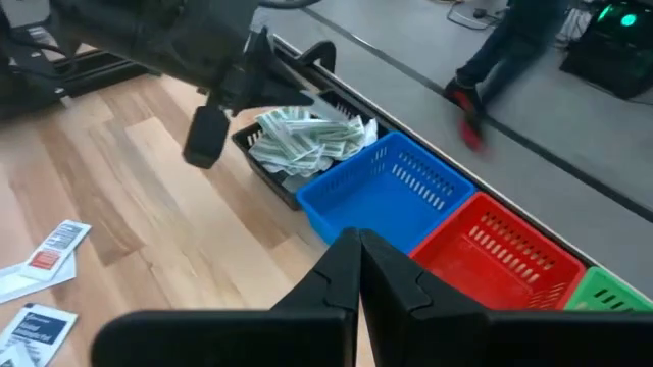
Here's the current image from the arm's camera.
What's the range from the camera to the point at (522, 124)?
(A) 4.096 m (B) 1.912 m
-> B
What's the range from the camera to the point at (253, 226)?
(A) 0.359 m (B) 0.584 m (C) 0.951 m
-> A
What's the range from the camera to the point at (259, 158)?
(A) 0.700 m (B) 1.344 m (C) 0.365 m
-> C
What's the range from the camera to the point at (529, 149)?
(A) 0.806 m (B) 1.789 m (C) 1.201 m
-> B
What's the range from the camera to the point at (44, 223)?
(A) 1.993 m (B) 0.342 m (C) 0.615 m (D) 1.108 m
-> B
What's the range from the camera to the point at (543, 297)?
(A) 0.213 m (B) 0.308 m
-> B
